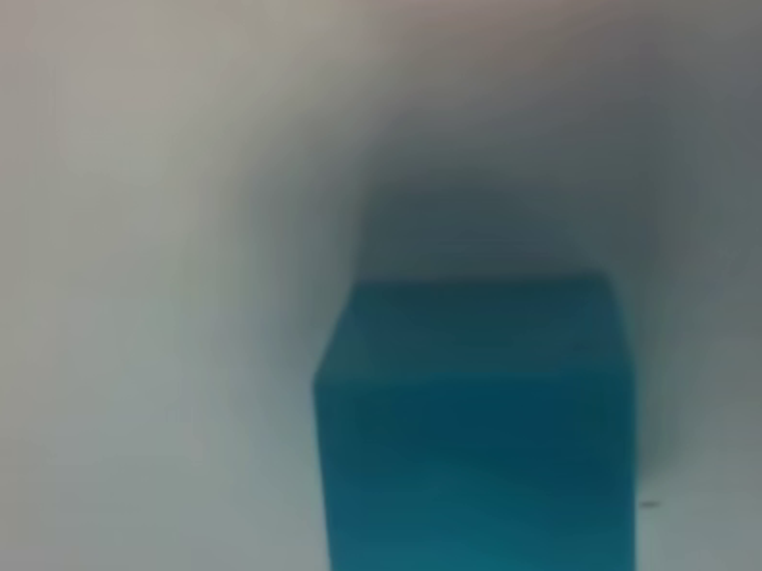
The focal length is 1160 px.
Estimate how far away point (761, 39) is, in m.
0.16
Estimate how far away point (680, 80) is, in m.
0.17
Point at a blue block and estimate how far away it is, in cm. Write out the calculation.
Location: (473, 402)
Edge pixels: (323, 471), (633, 461)
Size in pixels = √((633 − 323)² + (471 − 461)²) = 310 px
True size ≈ 3.9 cm
Depth = focal length × true size ÷ size in pixels = 1160 × 3.9 ÷ 310 = 14.6 cm
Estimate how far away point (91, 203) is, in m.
0.18
